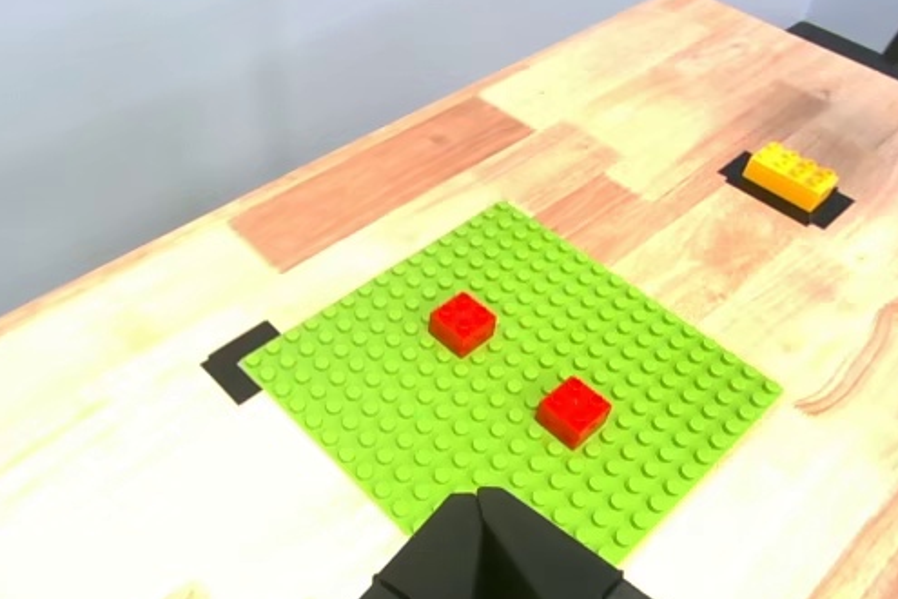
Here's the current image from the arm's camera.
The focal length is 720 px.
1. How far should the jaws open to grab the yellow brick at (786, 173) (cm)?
3.9
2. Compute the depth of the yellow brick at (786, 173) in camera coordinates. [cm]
58.2
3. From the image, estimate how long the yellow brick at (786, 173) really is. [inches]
2.7
